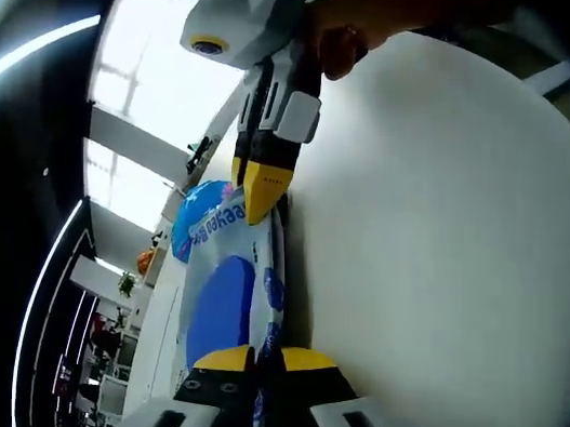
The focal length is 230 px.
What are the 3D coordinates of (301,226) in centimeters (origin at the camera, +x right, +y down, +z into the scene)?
(1.3, 1.0, 18.4)

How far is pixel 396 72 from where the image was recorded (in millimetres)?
170

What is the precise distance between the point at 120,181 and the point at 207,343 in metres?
4.319

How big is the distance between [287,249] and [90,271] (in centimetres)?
557.9

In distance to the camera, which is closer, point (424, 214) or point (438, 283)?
point (438, 283)

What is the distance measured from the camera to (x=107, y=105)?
7.203ft

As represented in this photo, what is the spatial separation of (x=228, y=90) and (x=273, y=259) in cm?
256.8

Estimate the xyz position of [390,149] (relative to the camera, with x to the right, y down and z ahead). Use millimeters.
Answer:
(71, -44, 137)

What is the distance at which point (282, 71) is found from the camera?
0.124 m

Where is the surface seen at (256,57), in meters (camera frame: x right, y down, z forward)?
(-0.019, -0.117, 0.141)

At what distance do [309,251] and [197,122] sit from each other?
2.875m

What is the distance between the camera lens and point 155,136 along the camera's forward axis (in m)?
2.630

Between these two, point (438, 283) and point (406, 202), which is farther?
point (406, 202)

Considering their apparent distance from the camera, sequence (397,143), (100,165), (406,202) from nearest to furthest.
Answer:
(406,202) < (397,143) < (100,165)

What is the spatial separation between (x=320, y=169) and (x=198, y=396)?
0.628 ft

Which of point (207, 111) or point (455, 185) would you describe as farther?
point (207, 111)

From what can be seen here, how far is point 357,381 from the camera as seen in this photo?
0.257ft

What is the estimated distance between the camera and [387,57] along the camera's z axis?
0.197 meters

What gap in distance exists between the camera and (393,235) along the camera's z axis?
108 mm

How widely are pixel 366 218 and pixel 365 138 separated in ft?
0.248

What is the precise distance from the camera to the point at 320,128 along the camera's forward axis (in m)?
0.251

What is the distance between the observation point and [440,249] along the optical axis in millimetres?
81

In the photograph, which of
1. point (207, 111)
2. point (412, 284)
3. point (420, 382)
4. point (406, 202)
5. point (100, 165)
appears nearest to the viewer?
point (420, 382)
